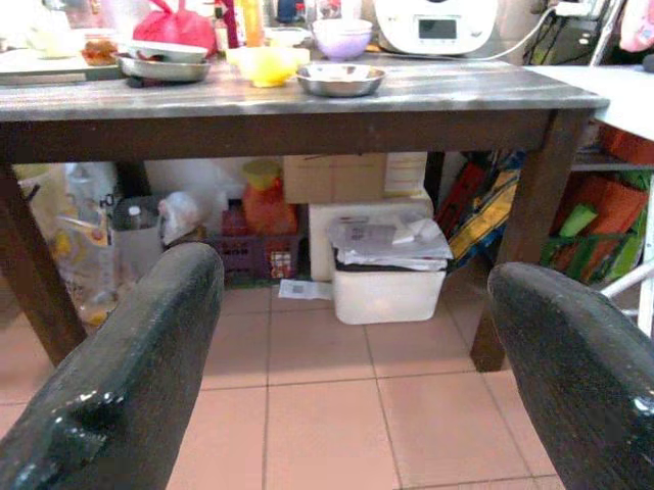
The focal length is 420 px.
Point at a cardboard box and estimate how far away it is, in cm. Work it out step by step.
Pixel: (317, 179)
Edge pixels: (284, 179), (384, 178)
Size in the image = √((384 - 284)² + (179 - 178)²) = 100 px
Actual size ≈ 30.3 cm
Distance = focal length · actual size / size in the image = 420 · 30.3 / 100 = 127.3 cm
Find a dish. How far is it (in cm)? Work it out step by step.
Pixel: (348, 82)
Edge pixels: (298, 80), (382, 80)
Size in the image = 382 - 298 = 84 px
Actual size ≈ 13.5 cm
Distance = focal length · actual size / size in the image = 420 · 13.5 / 84 = 67.5 cm
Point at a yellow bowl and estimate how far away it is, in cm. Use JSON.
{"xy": [267, 66], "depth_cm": 70.7}
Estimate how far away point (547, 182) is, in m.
0.798
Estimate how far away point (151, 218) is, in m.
1.255
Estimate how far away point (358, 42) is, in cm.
96.7
